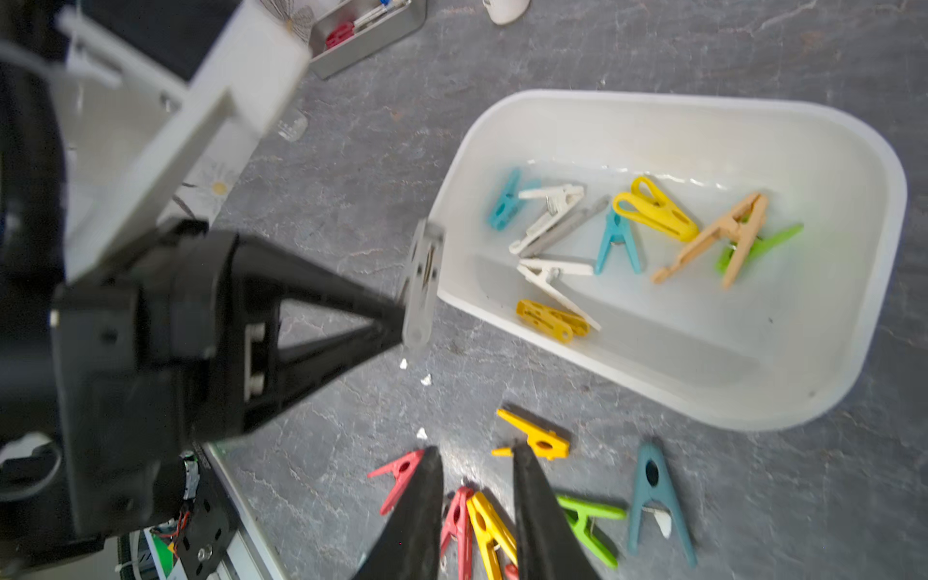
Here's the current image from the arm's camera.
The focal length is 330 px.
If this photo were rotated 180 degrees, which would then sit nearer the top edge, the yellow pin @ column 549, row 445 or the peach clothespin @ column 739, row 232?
The yellow pin
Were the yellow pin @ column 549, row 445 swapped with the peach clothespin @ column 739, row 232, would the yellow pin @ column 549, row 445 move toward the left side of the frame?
No
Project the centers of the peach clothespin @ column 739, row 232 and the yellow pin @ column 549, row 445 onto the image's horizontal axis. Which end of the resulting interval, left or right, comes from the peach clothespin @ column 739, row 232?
Right
